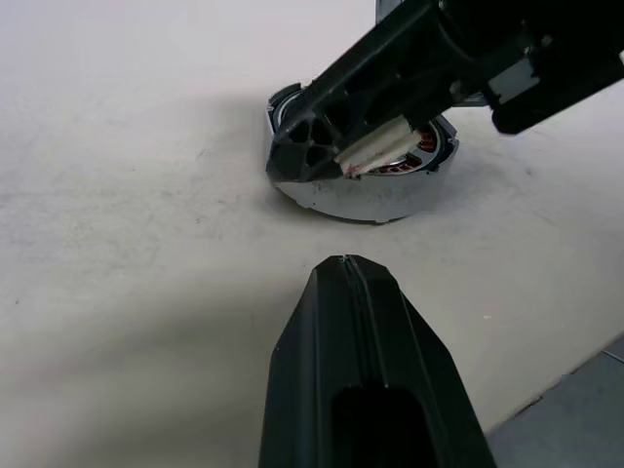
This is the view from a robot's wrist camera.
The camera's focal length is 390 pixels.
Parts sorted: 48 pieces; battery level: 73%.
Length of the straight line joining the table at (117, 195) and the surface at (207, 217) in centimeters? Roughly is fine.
4 centimetres
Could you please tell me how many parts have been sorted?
48 pieces
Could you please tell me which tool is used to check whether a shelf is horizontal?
A spirit level
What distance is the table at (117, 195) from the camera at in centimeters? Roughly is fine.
16 centimetres
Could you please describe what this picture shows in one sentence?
Two dark gripper fingers are seen over a pale, scuffed surface, with a silvery rounded device with copper-coloured parts inside partly hidden behind one of them.
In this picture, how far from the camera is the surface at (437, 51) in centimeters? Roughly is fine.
11 centimetres
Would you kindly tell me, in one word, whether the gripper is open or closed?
Open
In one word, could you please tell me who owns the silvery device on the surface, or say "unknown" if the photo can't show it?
Unknown
